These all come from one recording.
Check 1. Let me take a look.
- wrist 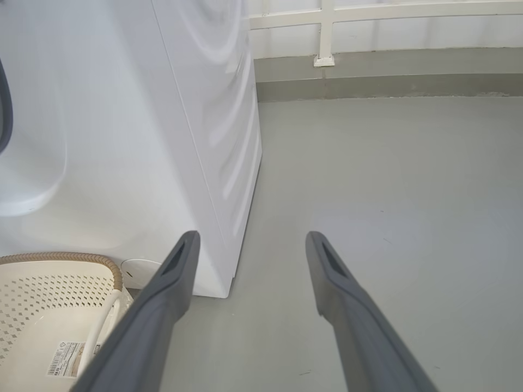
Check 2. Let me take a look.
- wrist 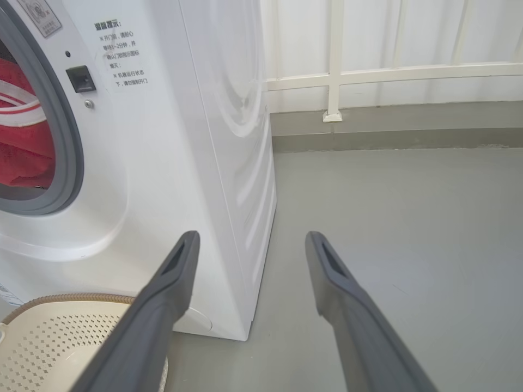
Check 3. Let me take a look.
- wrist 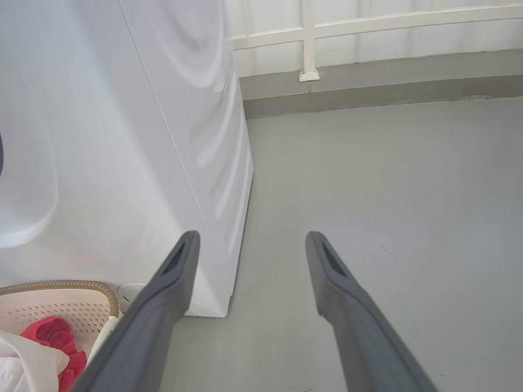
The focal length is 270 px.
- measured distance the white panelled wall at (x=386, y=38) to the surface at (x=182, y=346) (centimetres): 111.1
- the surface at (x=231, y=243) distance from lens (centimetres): 45.1
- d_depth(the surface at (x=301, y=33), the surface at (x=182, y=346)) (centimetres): 41.9
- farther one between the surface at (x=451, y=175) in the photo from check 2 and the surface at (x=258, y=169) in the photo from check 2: surface at (x=451, y=175) in the photo from check 2
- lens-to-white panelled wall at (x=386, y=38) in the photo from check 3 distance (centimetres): 95.1
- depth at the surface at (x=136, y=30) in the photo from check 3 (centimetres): 19.3
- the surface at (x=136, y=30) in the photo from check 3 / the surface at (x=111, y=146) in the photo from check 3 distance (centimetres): 9.0
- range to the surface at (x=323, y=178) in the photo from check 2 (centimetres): 85.4
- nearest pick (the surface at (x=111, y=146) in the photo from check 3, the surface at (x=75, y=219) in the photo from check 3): surface at (x=111, y=146) in the photo from check 3
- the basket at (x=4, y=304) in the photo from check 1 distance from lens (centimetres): 39.9
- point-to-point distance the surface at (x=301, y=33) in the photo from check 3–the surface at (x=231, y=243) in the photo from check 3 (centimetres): 71.9
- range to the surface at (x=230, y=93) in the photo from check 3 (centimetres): 46.8
